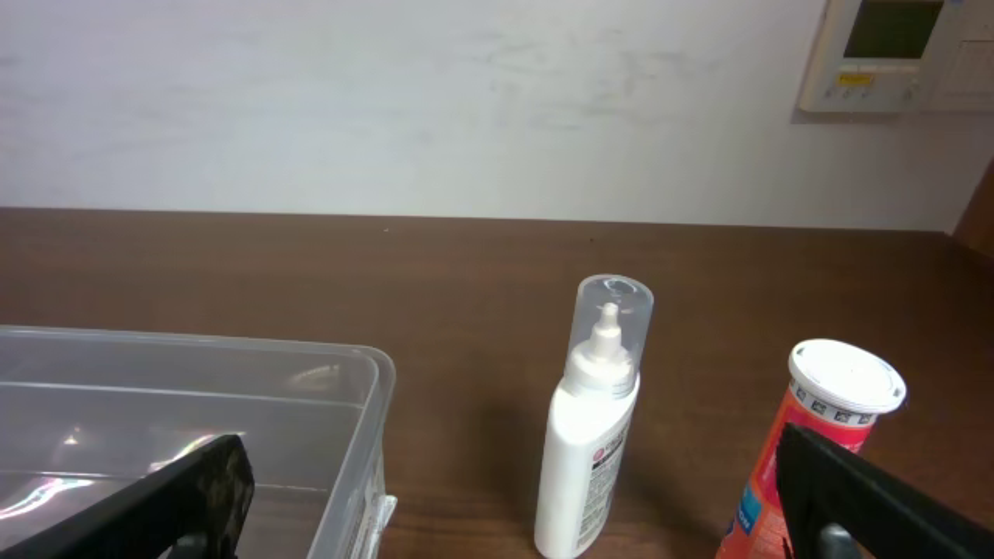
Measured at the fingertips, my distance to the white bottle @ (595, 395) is 12.0 cm.
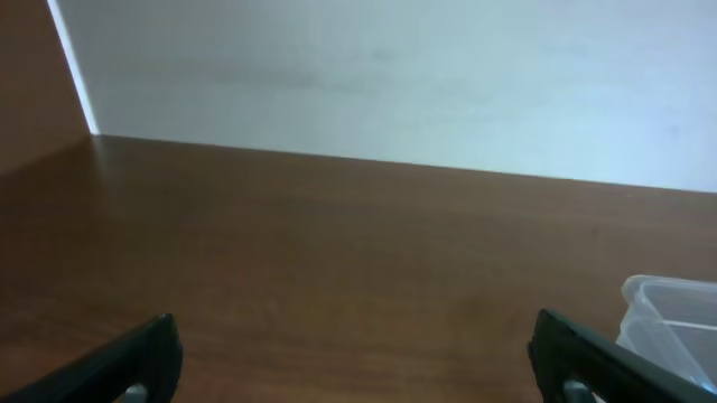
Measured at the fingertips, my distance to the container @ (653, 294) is 24.0 cm.
